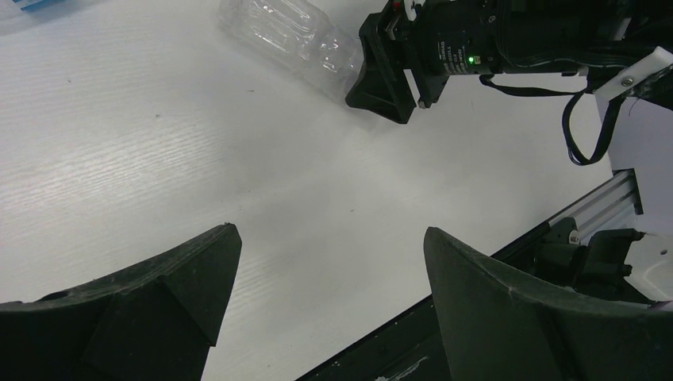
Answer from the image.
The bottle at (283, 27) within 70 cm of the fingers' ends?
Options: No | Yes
Yes
